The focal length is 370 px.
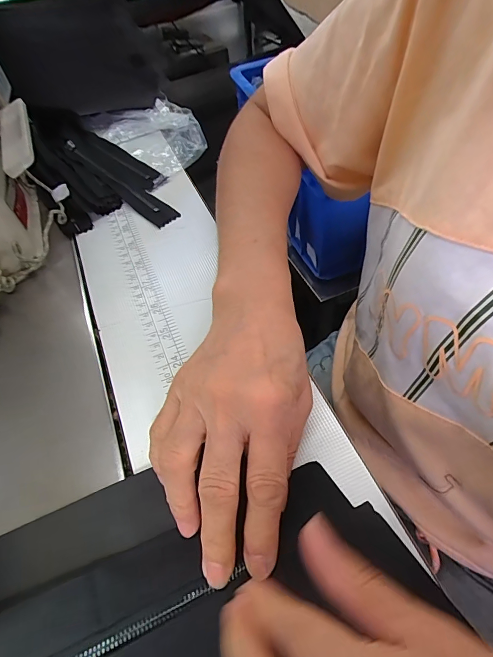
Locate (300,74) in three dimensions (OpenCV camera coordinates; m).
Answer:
(0.039, -0.183, 0.270)

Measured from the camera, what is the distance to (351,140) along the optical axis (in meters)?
0.265

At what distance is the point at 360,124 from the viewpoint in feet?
0.831

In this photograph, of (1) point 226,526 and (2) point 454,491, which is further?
(2) point 454,491

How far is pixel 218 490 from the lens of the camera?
0.164 metres

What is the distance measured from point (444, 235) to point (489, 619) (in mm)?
330

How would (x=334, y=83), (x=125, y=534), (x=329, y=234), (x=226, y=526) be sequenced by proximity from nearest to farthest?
(x=226, y=526) → (x=125, y=534) → (x=334, y=83) → (x=329, y=234)

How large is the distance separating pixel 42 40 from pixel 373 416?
1.826 ft

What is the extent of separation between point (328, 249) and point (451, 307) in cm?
39.3

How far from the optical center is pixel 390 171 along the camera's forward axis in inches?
10.21

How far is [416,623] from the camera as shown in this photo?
0.125 meters

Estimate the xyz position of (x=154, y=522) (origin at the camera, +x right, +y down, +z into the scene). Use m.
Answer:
(-0.048, 0.101, 0.195)

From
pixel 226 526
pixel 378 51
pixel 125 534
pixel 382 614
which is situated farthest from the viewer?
pixel 378 51

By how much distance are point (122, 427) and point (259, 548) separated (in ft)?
0.355

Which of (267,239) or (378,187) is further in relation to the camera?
(378,187)

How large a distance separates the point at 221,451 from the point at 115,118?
418mm

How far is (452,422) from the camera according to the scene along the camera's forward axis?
22.9cm

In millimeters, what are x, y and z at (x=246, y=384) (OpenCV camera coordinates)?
(0, 26, 176)

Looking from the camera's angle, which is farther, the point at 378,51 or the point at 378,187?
the point at 378,187

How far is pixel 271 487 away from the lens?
0.169 m

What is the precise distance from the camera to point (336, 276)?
617 mm

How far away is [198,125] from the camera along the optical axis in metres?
0.413
